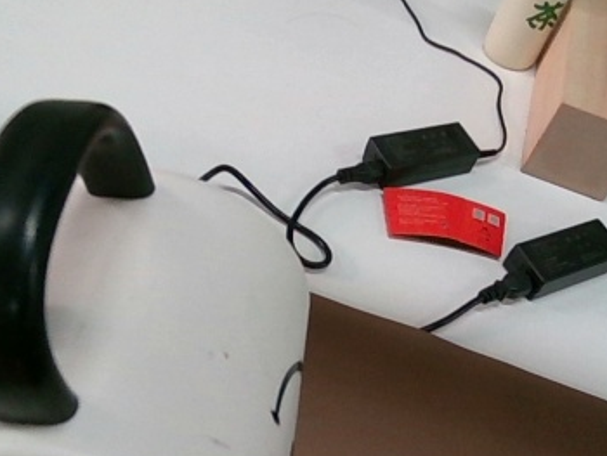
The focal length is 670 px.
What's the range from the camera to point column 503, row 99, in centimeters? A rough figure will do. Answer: The estimated depth of point column 503, row 99 from the camera is 78 cm.
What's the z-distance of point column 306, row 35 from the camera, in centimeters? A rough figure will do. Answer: The distance between the lens and point column 306, row 35 is 78 cm.
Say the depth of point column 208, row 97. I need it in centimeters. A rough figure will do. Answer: From the lens, point column 208, row 97 is about 68 cm away.
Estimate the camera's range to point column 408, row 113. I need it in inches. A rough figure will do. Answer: The distance between the lens and point column 408, row 113 is 28 in.
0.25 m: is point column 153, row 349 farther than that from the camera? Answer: no
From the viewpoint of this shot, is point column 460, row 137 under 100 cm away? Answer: yes
